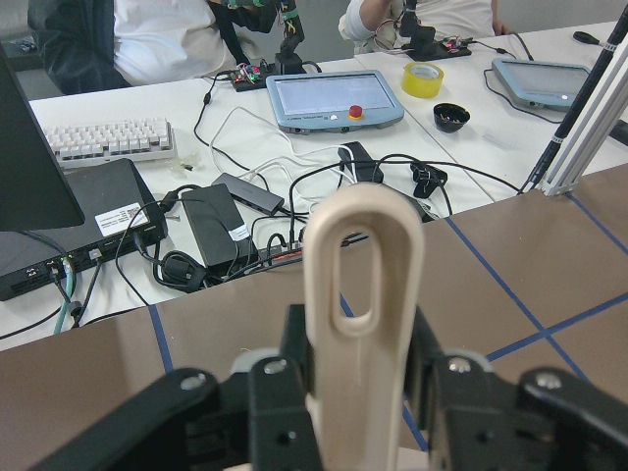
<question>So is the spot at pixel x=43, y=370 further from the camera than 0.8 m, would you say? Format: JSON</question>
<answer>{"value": false}</answer>
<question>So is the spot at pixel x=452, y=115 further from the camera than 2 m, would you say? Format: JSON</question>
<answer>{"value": false}</answer>
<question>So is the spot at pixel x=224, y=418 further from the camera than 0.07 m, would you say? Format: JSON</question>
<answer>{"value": true}</answer>
